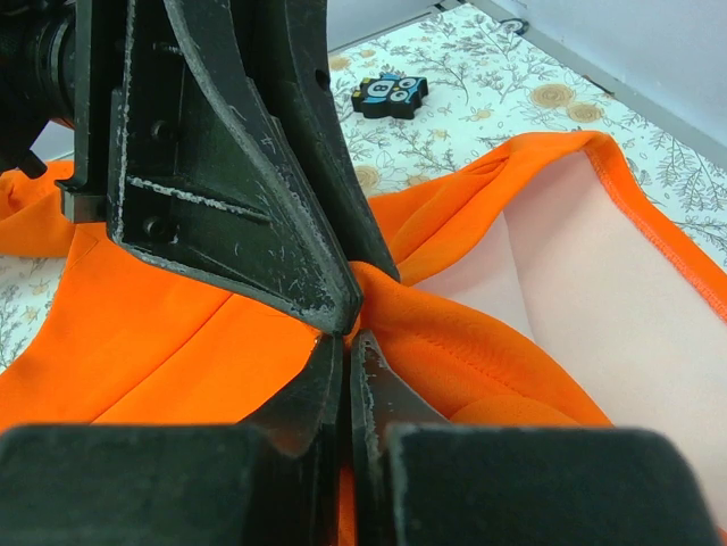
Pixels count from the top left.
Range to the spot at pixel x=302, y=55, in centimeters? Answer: 15.3cm
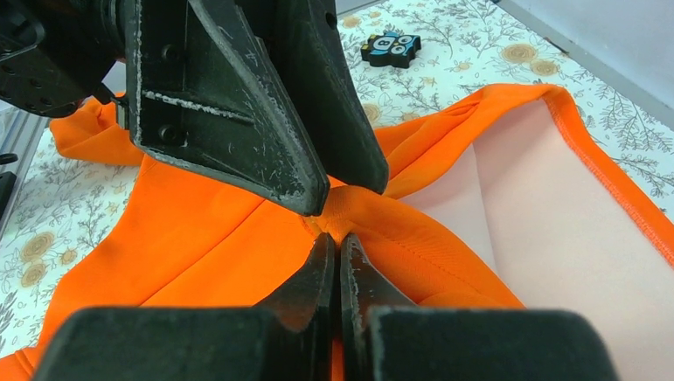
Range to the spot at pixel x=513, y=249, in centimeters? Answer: 29.9cm
